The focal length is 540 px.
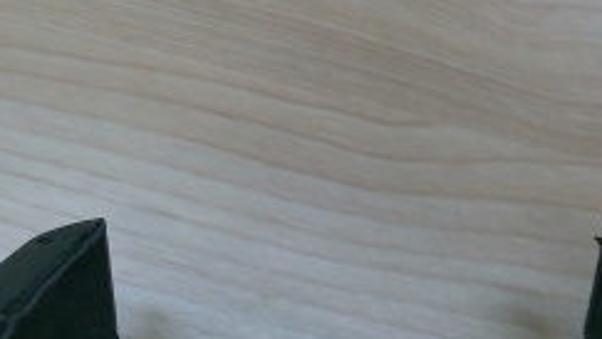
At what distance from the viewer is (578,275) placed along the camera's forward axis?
0.378ft

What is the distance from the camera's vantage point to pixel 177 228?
118mm

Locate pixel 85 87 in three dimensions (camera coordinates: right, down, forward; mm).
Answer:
(-54, -20, 136)

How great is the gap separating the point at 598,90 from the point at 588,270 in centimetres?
5.0

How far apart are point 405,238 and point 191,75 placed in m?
0.067

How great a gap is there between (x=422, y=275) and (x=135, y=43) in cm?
9.4

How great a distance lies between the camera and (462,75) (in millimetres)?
140

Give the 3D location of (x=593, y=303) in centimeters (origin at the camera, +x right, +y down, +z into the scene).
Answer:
(4.7, 2.1, 8.5)

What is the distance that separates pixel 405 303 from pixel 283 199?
0.035 meters

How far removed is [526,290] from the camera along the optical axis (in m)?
0.113

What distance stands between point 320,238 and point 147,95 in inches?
2.25

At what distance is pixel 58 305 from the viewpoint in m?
0.071

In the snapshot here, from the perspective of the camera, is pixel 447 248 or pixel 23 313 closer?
pixel 23 313

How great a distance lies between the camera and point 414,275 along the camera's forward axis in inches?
4.49

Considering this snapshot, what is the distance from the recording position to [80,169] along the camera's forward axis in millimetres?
125

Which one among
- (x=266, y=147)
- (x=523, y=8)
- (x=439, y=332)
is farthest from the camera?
(x=523, y=8)

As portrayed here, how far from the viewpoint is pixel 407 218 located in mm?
120

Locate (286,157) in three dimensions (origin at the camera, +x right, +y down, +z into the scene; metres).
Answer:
(-0.003, -0.003, 0.128)

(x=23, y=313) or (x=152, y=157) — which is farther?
(x=152, y=157)

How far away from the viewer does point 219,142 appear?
0.424ft

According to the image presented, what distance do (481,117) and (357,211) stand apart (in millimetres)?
41

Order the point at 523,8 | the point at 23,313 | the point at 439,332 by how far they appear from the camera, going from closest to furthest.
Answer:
the point at 23,313, the point at 439,332, the point at 523,8
